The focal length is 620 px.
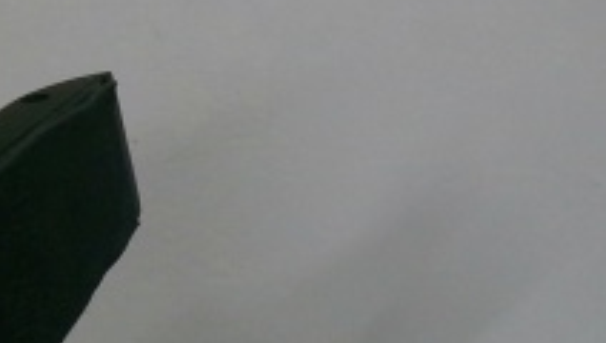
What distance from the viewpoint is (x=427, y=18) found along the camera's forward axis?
9.51 inches

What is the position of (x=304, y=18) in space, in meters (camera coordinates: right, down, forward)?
(0.001, -0.059, 0.239)

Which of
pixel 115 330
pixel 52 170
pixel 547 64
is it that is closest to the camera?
pixel 52 170

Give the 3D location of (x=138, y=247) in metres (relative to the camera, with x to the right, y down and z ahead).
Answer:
(-0.047, 0.022, 0.188)

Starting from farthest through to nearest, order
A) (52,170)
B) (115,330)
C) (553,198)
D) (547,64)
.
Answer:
(547,64), (553,198), (115,330), (52,170)

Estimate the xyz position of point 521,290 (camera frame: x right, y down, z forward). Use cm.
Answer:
(6.6, 3.6, 18.1)

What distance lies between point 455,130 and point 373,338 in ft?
0.26

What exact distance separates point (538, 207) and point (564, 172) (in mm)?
18

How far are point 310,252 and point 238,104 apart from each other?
0.197ft

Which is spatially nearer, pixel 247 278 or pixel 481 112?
pixel 247 278

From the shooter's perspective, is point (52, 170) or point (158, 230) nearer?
point (52, 170)

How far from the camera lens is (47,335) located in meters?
0.08

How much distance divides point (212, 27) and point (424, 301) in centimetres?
12.7

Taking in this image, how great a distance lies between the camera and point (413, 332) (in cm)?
17.4

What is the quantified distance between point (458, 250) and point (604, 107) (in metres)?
0.09

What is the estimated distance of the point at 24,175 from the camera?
73 millimetres

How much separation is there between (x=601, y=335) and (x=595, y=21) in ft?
0.45

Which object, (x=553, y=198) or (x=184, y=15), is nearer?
(x=553, y=198)

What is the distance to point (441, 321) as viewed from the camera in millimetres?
176

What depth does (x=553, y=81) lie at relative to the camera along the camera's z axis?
22.6cm

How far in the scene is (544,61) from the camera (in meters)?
0.23

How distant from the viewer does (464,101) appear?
22.0cm

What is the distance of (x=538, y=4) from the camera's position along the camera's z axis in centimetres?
24.8
